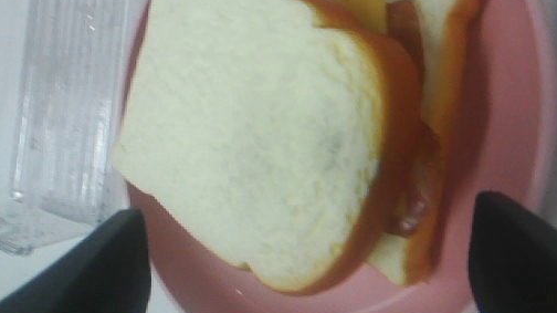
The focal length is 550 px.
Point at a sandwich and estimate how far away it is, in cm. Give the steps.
Location: (265, 149)
Edge pixels: (218, 255), (326, 0)
Span in pixels = √((326 - 218)² + (255 - 0)²) = 277 px
Physical span ≈ 10.0 cm
Depth = focal length × physical span / span in pixels = 550 × 10.0 / 277 = 19.9 cm
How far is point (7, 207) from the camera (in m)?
0.40
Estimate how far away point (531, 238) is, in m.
0.10
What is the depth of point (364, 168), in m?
0.17
